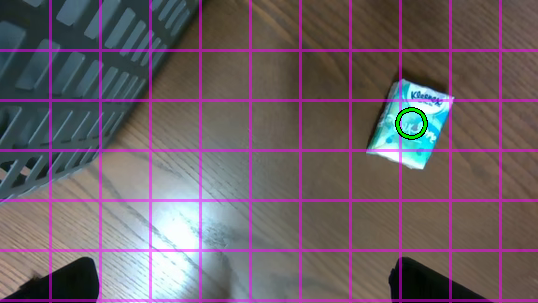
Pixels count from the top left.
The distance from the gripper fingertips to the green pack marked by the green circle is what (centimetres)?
25.7 cm.
